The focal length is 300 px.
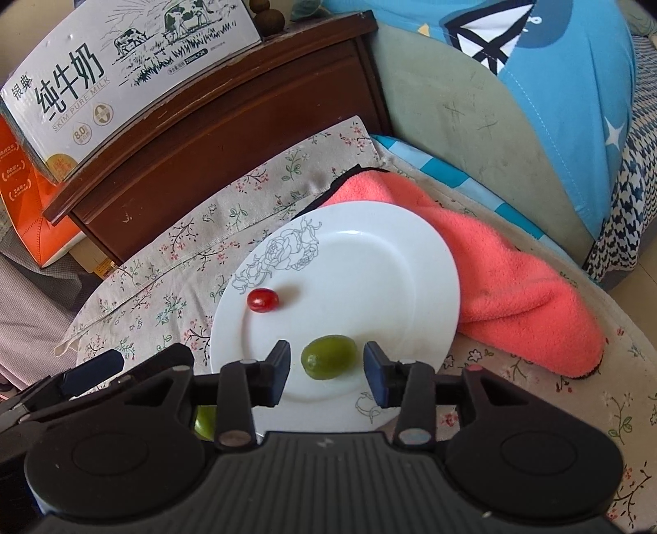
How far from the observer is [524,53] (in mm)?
132

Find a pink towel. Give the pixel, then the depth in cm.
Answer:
[513, 283], 17.3 cm

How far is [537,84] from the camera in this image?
0.459ft

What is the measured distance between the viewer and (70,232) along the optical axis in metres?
0.385

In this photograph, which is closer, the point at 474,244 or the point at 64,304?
the point at 474,244

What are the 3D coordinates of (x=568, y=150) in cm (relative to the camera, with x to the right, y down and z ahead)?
(17.2, -8.9, 15.0)

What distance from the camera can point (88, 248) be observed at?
0.454 metres

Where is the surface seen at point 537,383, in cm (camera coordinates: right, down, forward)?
(13.5, 6.8, 15.0)

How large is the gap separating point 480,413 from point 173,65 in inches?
16.95

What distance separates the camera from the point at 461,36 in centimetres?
17.4

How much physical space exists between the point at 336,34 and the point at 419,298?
0.311 meters

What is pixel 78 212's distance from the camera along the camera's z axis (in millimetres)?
307

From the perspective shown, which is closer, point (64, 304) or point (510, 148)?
point (510, 148)

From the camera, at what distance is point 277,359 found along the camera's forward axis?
0.114m

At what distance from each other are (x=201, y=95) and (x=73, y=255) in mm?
428

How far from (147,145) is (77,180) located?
10.1 cm

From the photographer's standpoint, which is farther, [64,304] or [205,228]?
[64,304]

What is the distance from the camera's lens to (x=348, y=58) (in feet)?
1.026
